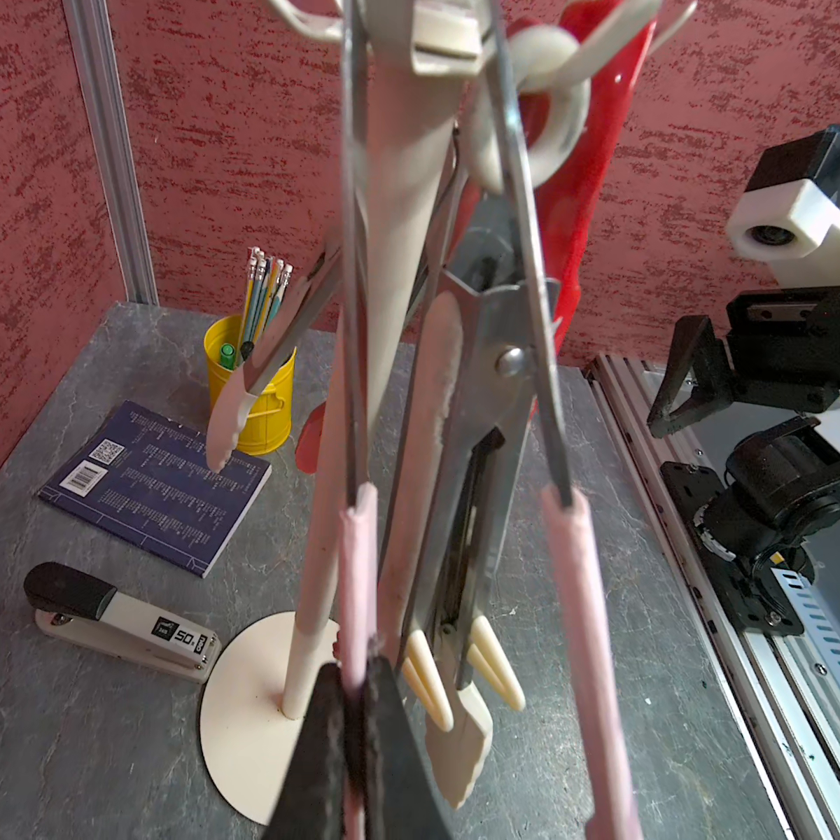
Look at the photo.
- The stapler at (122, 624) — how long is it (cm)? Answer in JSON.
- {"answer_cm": 14.7}
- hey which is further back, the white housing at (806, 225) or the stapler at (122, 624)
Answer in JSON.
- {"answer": "stapler"}
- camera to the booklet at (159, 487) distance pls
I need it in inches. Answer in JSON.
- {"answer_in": 18.8}
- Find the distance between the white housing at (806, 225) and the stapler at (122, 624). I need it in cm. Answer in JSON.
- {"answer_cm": 46.8}
